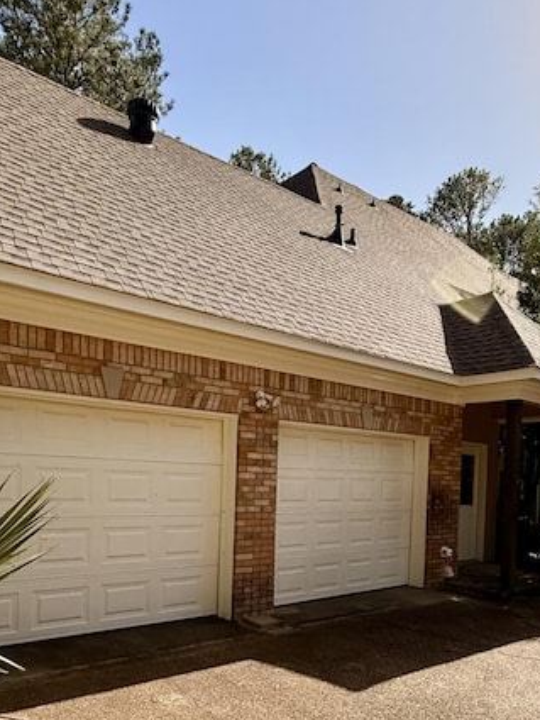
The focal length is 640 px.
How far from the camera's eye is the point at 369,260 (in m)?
11.9

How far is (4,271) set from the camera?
537cm

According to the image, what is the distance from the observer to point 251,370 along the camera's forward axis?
7375 millimetres

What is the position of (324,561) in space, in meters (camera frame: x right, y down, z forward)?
(0.72, 2.68, 8.13)

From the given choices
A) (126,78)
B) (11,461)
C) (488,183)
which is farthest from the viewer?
(488,183)

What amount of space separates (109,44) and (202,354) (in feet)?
62.3

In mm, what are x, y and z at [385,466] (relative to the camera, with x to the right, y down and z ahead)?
(1656, 1564, 9050)

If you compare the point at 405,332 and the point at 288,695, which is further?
the point at 405,332

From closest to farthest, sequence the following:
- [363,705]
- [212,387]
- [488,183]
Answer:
[363,705] → [212,387] → [488,183]

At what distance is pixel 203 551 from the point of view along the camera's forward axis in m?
7.00

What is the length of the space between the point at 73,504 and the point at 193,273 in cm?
276

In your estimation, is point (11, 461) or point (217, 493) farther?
point (217, 493)

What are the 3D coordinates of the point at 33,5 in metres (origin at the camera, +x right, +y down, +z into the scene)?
(-6.83, -9.88, 21.76)

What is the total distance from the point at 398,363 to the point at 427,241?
8.14 m

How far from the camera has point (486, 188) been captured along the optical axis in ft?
99.2

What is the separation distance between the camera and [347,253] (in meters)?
11.6

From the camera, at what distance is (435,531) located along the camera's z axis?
30.8 feet

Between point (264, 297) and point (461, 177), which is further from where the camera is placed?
point (461, 177)

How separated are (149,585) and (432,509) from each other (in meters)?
4.68

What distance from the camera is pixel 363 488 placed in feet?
28.6

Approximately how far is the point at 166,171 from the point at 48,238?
3.91 m

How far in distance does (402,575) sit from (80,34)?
63.9 feet

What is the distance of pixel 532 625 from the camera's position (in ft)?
24.2
